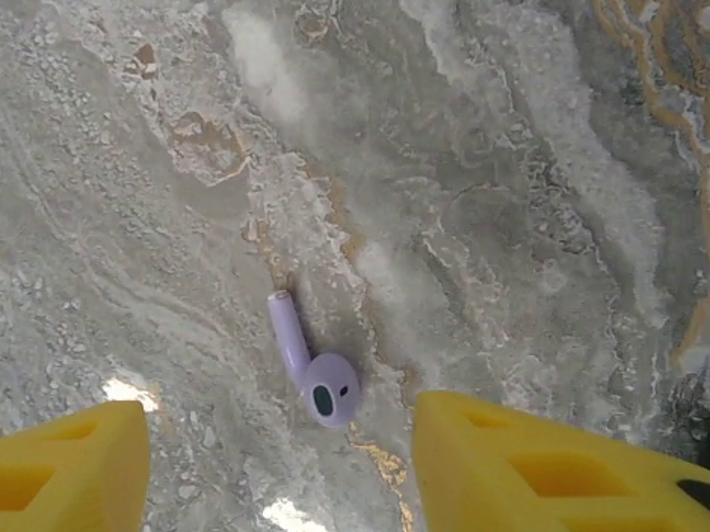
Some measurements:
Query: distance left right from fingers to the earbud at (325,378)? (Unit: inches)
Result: right: 0.4
